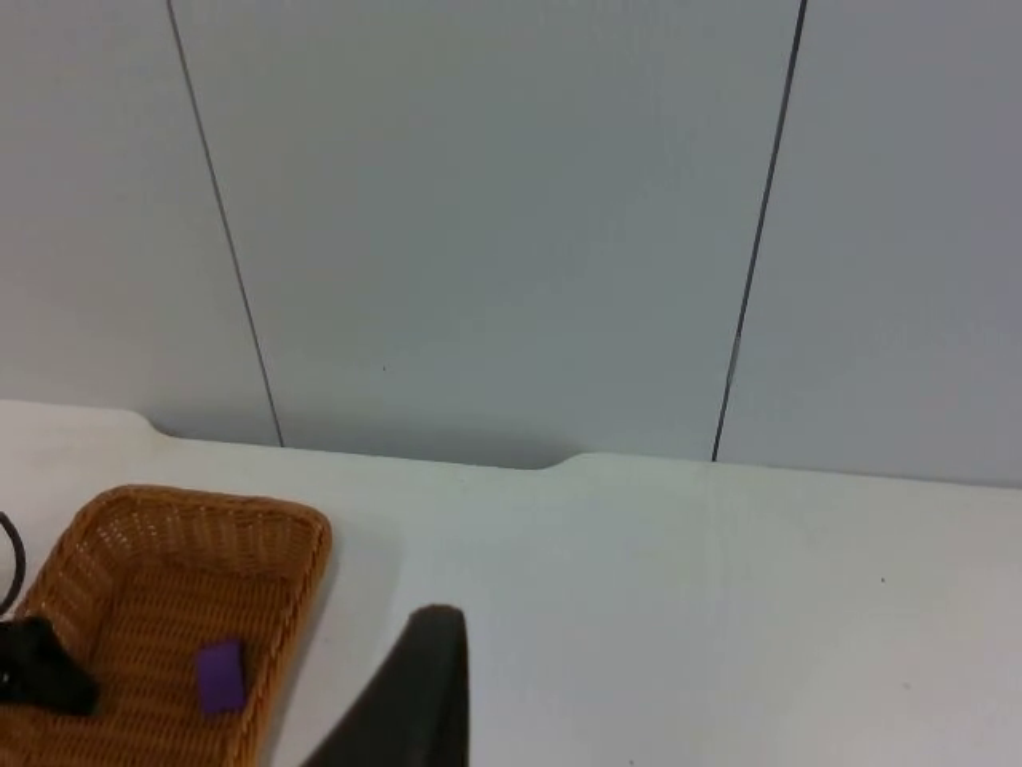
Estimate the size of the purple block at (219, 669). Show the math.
True span ≈ 4.4 cm
Edge pixels: (217, 645), (223, 712)
Span in pixels = sqrt((223 - 217)^2 + (712 - 645)^2) = 67 px
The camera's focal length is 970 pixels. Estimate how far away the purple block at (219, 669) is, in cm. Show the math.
Depth = focal length * true span / span in pixels = 970 * 4.4 / 67 = 63.7 cm
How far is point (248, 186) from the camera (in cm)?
71.0
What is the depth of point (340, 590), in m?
0.757
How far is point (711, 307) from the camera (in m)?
0.723
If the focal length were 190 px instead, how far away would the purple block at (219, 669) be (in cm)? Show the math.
Depth = focal length * true span / span in pixels = 190 * 4.4 / 67 = 12.5 cm
